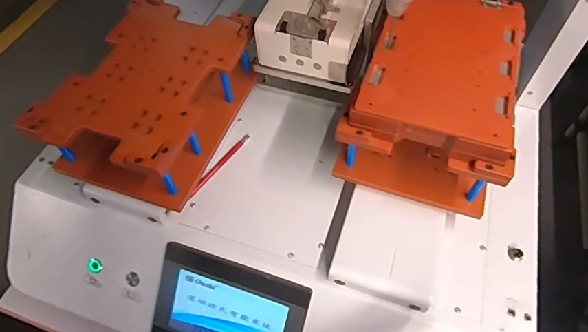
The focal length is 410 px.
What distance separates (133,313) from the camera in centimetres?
57.8

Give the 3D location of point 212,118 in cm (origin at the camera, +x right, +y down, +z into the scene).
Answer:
(-11.3, -6.7, 56.4)

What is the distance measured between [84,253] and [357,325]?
394 millimetres

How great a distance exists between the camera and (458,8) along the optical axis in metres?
0.518

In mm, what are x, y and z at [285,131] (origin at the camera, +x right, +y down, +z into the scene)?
(-13, -54, 633)

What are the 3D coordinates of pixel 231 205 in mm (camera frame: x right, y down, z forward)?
(-87, 54, 568)

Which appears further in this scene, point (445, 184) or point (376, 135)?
point (445, 184)

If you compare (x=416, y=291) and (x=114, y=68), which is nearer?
(x=416, y=291)

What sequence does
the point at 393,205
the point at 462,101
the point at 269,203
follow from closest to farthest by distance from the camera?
the point at 462,101
the point at 393,205
the point at 269,203

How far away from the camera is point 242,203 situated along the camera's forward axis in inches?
22.46

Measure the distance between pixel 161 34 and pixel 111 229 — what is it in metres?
0.282

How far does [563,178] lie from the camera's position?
1366 millimetres

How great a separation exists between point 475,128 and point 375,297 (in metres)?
0.227

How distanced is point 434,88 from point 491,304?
26.2cm

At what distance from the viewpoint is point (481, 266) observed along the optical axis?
50.7 cm

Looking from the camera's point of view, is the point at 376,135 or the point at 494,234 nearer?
the point at 376,135

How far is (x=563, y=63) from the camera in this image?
561 mm

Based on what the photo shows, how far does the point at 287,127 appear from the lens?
637 mm

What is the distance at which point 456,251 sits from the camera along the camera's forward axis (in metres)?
0.511

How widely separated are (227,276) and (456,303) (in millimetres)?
284

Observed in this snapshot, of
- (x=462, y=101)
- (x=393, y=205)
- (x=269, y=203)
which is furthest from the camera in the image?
(x=269, y=203)

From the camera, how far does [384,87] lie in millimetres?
450

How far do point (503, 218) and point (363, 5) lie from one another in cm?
33.9
